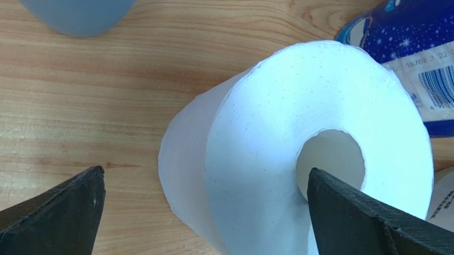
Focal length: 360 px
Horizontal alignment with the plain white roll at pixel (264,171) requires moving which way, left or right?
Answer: Right
